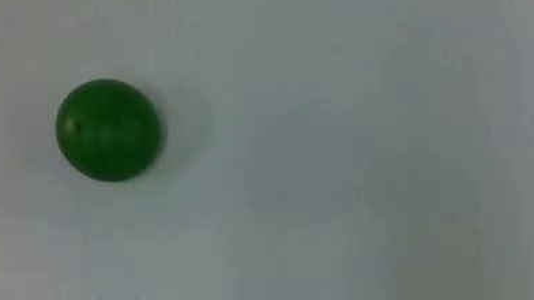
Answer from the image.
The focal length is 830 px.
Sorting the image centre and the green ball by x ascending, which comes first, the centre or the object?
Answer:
the object
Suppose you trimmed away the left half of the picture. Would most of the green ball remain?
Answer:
no
